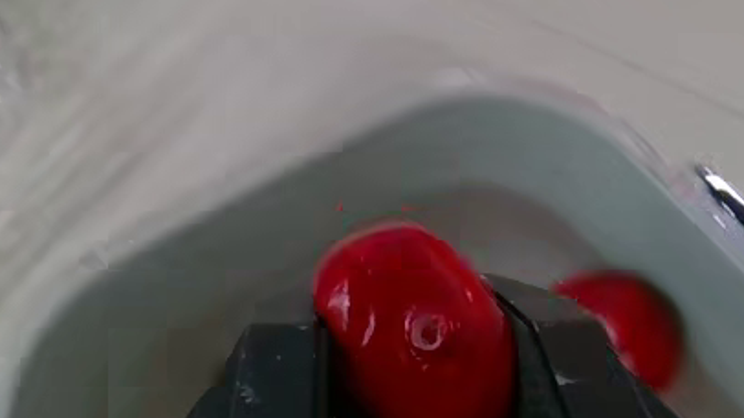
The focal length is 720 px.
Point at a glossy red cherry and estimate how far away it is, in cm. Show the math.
Pixel: (418, 323)
Edges: (340, 362), (509, 330)
Size in pixels = sqrt((509 - 340)^2 + (362 - 330)^2) = 172 px
Real size: about 1.9 cm
Distance from the camera = focal length * real size / size in pixels = 720 * 1.9 / 172 = 8.0 cm
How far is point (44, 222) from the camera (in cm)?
24.3
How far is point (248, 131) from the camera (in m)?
0.26
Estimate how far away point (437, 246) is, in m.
0.08
